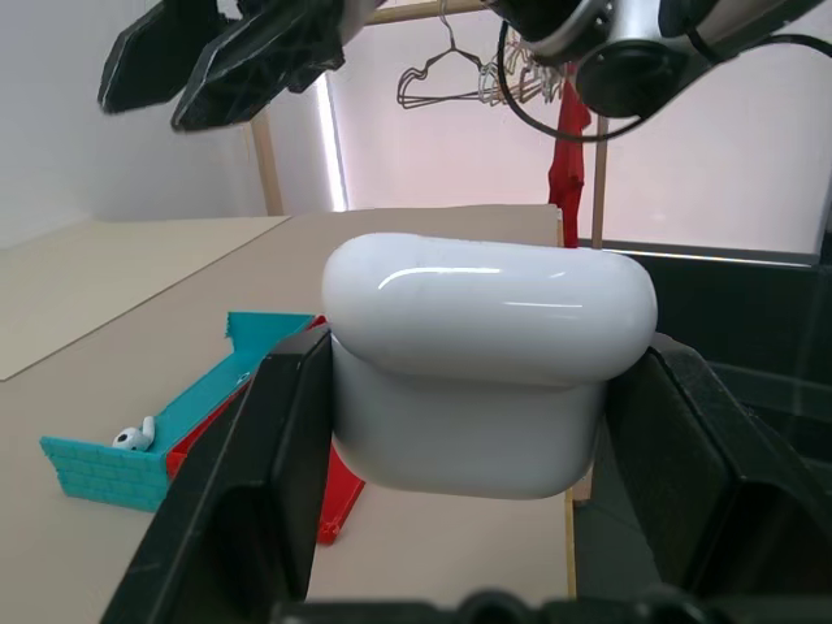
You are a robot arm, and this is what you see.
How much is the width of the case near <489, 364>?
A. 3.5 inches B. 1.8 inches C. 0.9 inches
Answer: B.
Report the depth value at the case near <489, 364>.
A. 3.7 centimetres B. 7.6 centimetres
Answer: B.
